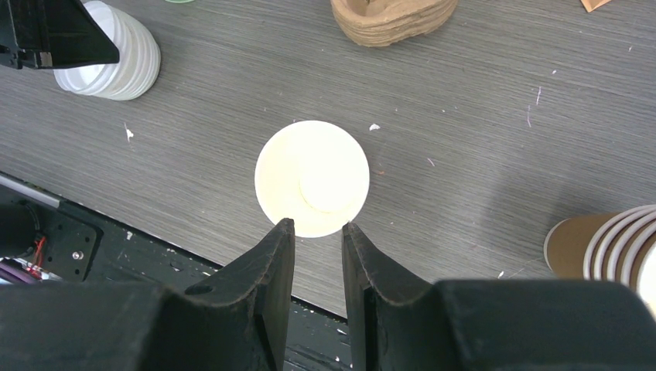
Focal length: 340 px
Q1. depth of the point at x=256, y=204
Use inches. Tell me briefly.
A1. I'd estimate 14.0 inches.

Q2. Distance from camera: which is greater, the point at x=370, y=85 or the point at x=599, y=252? Tell me briefly.
A2. I'd go with the point at x=370, y=85.

Q3. Nearer to camera: the point at x=273, y=273, or the point at x=176, y=211? Tell me briefly.
A3. Going with the point at x=273, y=273.

Q4. Camera distance of the point at x=298, y=49? Use inches. Tell me briefly.
A4. Its depth is about 13.7 inches.

